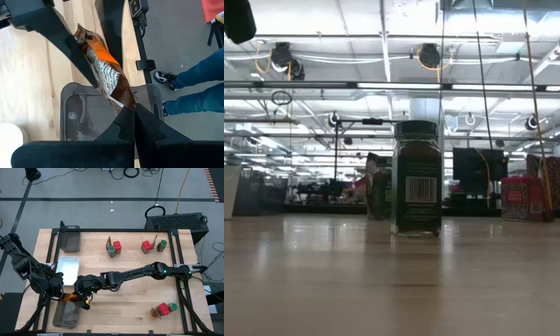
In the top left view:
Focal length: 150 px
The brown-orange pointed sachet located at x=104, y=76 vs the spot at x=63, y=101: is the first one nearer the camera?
Yes.

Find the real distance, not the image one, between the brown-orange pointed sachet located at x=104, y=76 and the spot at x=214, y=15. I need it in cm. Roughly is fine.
205 cm.

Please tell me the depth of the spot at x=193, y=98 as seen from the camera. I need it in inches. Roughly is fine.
40 in.

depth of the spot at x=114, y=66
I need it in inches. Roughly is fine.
4 in.

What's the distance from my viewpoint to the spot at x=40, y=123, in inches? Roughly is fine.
12 in.

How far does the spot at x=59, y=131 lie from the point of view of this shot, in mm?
307 mm.

